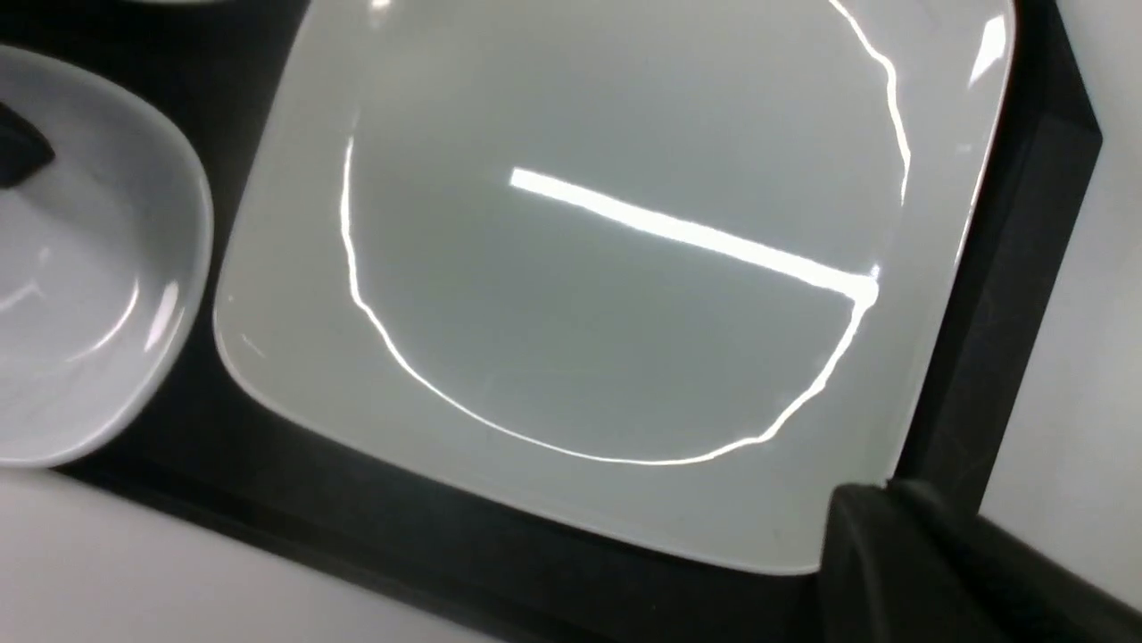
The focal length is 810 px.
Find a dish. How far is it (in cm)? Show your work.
Position in the image: (589, 266)
Opposite edges: (270, 118), (943, 306)
Apparent span = √((943 − 270)² + (306 − 118)²) = 699 px
Physical span ≈ 25.9 cm
Depth = focal length × physical span / apparent span = 810 × 25.9 / 699 = 30.0 cm
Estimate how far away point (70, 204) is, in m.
0.284
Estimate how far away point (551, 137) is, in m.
0.303
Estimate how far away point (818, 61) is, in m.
0.314
